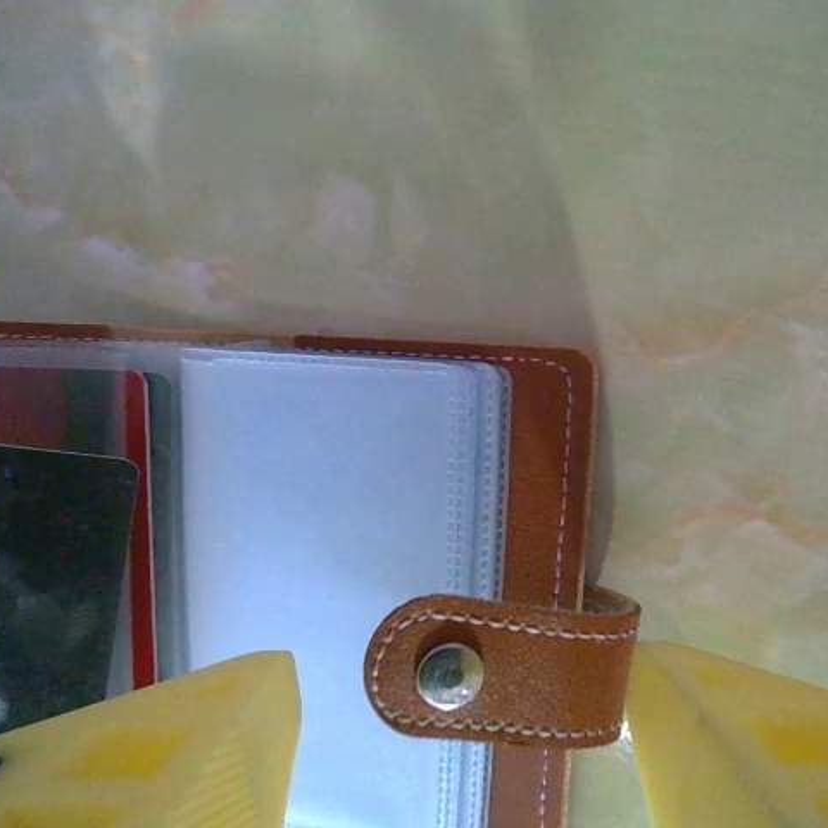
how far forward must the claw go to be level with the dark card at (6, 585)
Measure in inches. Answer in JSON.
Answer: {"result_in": 1.2}
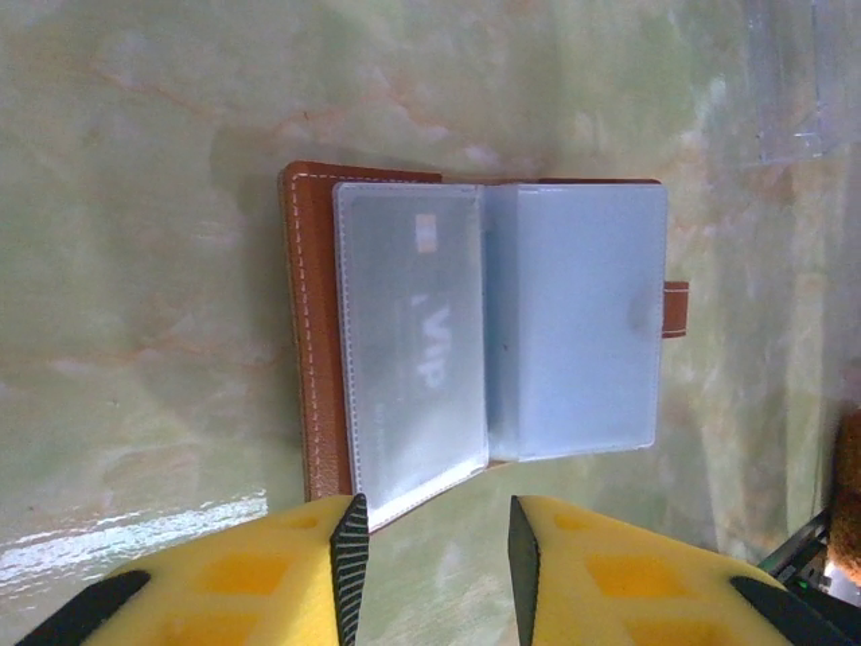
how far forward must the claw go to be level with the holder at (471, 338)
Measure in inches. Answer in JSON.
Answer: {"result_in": 3.0}
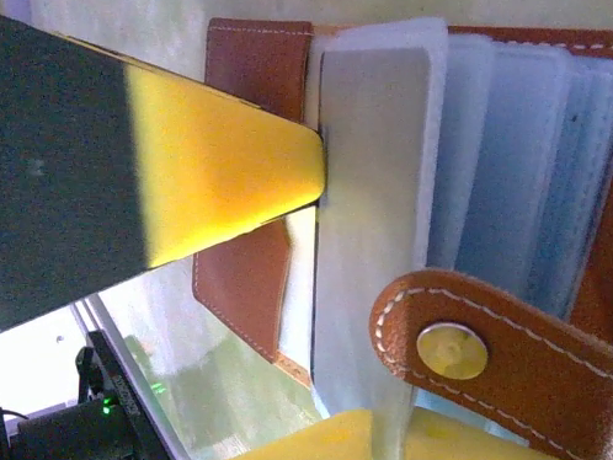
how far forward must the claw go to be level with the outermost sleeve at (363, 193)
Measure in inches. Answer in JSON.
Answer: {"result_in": 0.8}
